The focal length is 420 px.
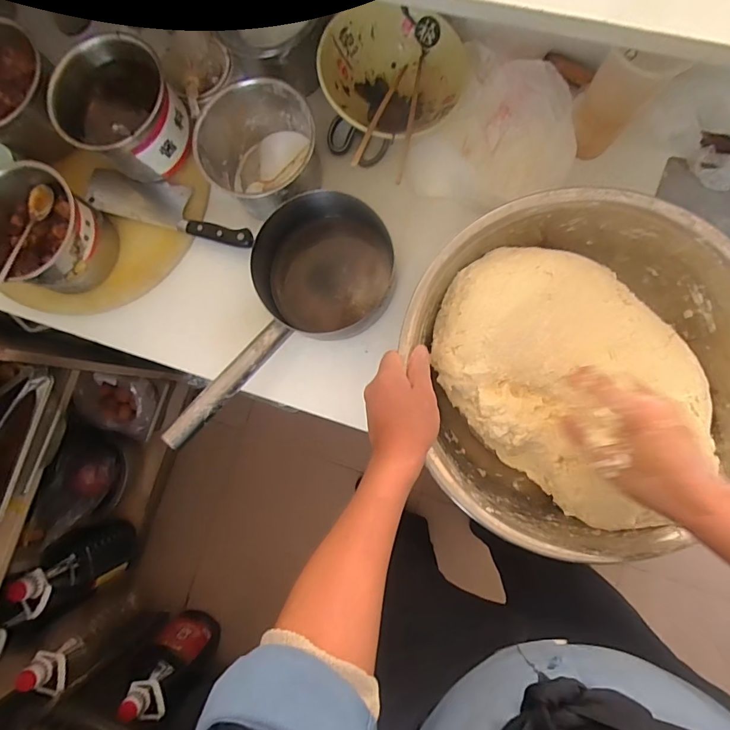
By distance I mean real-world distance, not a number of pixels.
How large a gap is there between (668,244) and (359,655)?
513 mm

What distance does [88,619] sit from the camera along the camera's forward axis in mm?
1076

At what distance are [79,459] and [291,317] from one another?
2.703 ft

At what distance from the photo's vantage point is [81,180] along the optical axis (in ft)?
2.132

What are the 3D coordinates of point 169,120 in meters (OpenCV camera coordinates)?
(-0.257, -0.321, 0.556)

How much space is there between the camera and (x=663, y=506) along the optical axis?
336 millimetres

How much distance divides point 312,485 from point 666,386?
1.115 metres

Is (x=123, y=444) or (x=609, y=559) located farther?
(x=123, y=444)

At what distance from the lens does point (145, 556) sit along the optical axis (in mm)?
1208

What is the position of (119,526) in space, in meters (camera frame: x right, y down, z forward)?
(-0.664, 0.436, 1.146)

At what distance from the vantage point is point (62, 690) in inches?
35.49

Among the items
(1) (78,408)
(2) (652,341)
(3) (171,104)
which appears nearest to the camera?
(2) (652,341)

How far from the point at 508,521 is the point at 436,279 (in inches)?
10.76

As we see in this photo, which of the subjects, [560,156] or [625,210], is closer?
[625,210]

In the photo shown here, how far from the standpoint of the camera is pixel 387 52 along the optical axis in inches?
23.15

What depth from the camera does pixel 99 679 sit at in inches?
38.33

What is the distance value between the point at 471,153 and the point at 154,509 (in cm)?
122.6

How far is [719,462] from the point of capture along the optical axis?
0.447 m

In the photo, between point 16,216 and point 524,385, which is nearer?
point 524,385

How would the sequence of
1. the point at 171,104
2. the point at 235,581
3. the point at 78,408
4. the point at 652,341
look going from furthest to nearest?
the point at 235,581
the point at 78,408
the point at 171,104
the point at 652,341

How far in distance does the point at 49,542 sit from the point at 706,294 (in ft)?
4.353

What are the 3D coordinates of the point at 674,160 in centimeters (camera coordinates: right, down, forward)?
(40.8, -26.9, 55.8)

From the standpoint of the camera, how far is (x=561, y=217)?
1.590 ft
